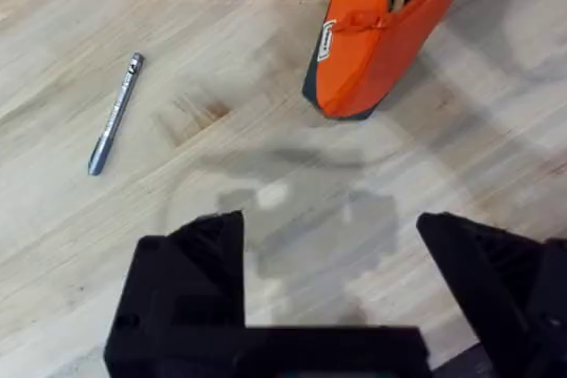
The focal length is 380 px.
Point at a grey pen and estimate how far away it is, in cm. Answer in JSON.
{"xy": [113, 113], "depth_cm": 42.4}
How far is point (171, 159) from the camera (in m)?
0.426
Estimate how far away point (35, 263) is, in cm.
43.5
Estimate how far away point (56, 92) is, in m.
0.430
